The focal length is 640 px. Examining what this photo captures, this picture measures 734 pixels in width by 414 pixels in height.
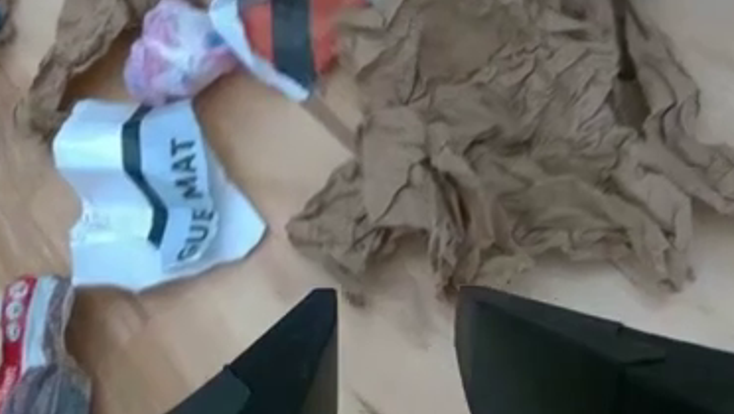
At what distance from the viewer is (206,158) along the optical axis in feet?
0.915

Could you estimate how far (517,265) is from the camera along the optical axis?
0.220m

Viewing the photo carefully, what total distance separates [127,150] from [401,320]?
142 mm

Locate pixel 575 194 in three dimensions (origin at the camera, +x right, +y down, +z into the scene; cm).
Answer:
(7.3, -0.5, 23.0)

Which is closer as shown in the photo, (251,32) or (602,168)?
(602,168)

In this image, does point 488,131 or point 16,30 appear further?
point 16,30

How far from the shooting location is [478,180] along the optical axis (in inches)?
8.74

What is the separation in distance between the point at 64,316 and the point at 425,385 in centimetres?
15.9

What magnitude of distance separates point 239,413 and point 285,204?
0.729 ft

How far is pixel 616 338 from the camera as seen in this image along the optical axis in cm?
7.3

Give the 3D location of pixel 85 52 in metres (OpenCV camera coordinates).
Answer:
(-0.142, -0.078, 0.315)

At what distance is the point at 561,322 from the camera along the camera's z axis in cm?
8.3

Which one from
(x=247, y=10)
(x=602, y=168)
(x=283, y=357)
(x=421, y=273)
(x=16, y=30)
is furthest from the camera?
(x=16, y=30)

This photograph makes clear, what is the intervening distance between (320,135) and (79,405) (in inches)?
6.22

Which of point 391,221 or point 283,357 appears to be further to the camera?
point 391,221

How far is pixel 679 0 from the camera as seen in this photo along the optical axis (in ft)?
0.885

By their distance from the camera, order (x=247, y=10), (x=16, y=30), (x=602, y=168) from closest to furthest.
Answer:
(x=602, y=168) < (x=247, y=10) < (x=16, y=30)

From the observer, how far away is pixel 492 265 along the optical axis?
0.731 ft

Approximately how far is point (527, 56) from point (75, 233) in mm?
222

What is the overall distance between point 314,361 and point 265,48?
0.236 metres

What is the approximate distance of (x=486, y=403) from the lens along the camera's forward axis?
9.2cm

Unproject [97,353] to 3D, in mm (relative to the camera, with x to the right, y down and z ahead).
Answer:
(-123, 67, 284)

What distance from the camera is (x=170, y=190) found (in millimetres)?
281
